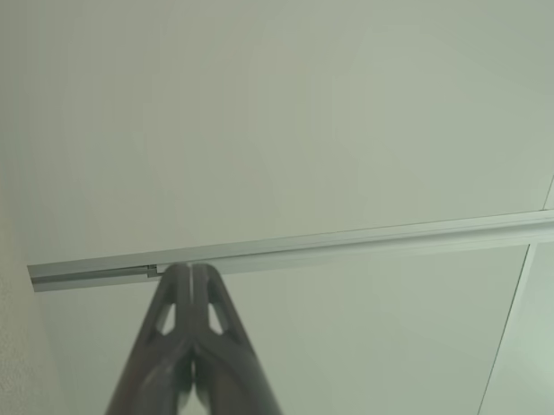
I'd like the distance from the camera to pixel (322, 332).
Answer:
approx. 95cm
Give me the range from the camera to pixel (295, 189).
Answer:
approx. 80cm
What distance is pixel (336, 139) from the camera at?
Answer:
approx. 78cm
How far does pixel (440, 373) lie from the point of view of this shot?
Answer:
approx. 108cm
